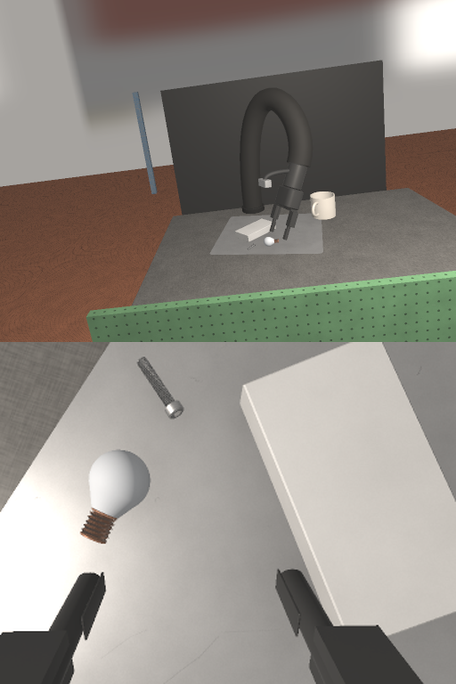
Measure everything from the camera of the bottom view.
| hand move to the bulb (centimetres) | left 3.4, up 4.4, forward 0.5 |
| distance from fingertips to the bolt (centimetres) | 9.9 |
